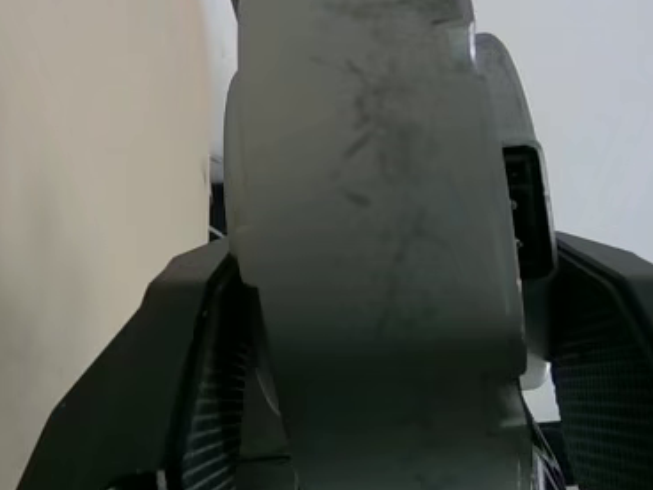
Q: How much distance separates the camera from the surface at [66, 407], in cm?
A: Its depth is about 6.8 cm.
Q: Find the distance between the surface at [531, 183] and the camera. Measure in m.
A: 0.088 m or so.
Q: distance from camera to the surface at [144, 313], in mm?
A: It's roughly 79 mm from the lens.
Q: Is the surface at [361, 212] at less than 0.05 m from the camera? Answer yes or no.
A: no
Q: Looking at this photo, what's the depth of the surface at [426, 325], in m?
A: Roughly 0.078 m from the viewpoint.
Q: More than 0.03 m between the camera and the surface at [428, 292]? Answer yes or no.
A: yes
